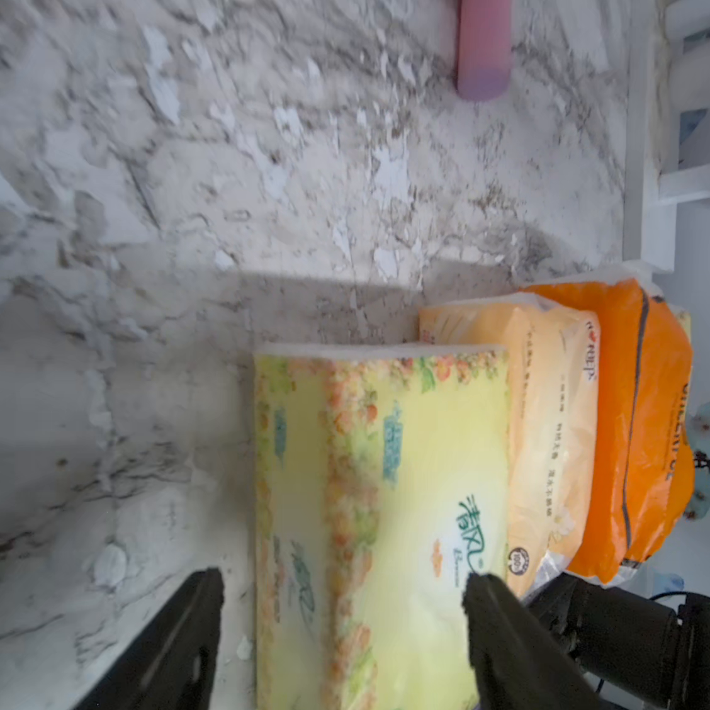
In the photo, the yellow-green tissue pack located at (386, 524) is found to the right of the gripper.
The yellow-green tissue pack located at (386, 524) lies ahead of the gripper tips, along the gripper axis, by 2.2cm.
